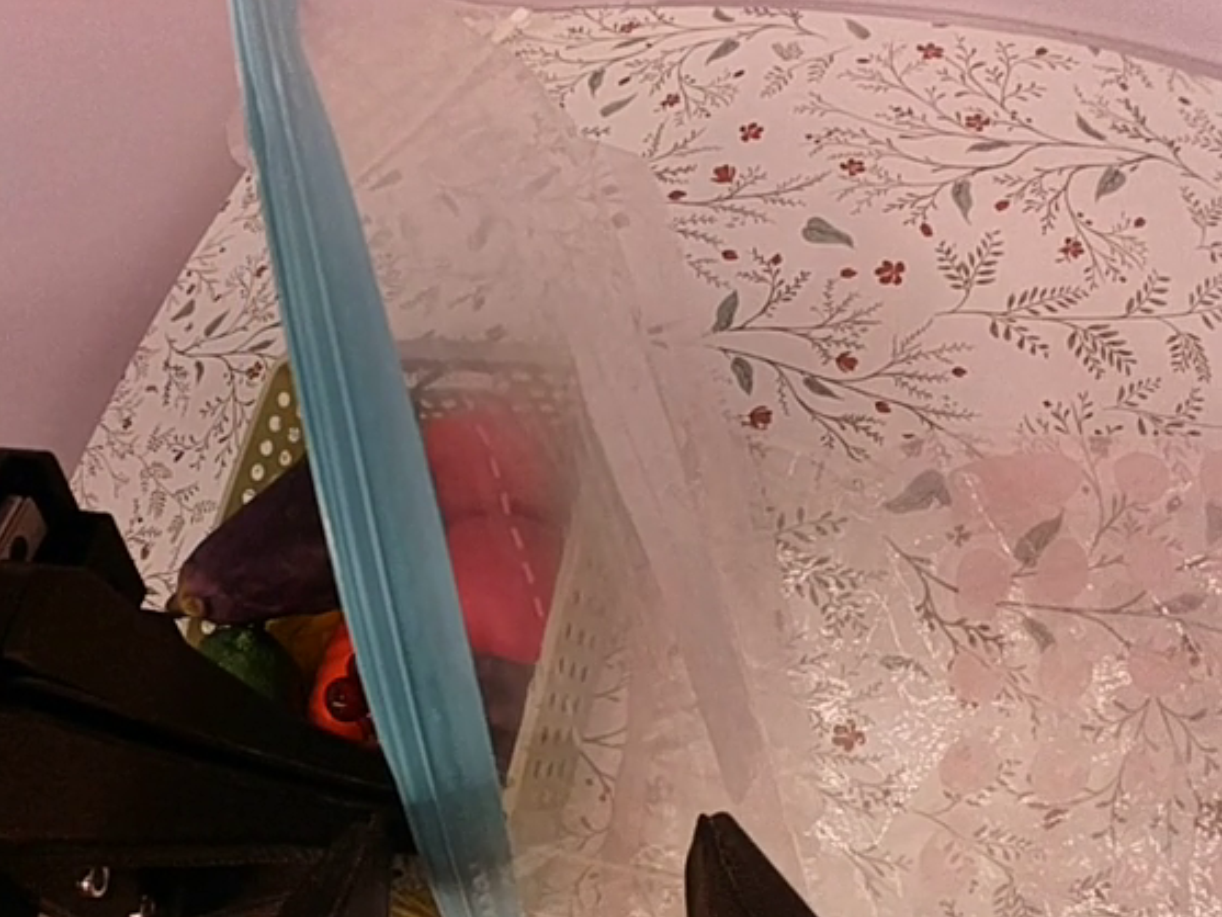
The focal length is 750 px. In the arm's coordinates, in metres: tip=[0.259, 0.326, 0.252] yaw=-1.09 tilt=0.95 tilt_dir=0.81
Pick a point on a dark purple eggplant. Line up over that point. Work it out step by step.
Dark purple eggplant: pixel (264, 569)
Where the gripper would land: (769, 799)
Gap right in the image ≈ -0.198 m
Gap up in the image ≈ 0.107 m
Image right, in the arm's axes = (cos(yaw), sin(yaw)) = (cos(-1.09), sin(-1.09)) = (0.462, -0.887)
Image up, in the arm's axes = (-sin(yaw), cos(yaw)) = (0.887, 0.462)
Move = gap right × image right + gap up × image up = -0.198 × (0.462, -0.887) + 0.107 × (0.887, 0.462) = (0.003, 0.225) m
Target = tip + move = (0.259, 0.326) + (0.003, 0.225) = (0.262, 0.551) m
Distance to move = √(0.003² + 0.225²) = 0.225 m
Lined up to begin with (within 0.02 m)? 0.225 ≥ 0.02, so no
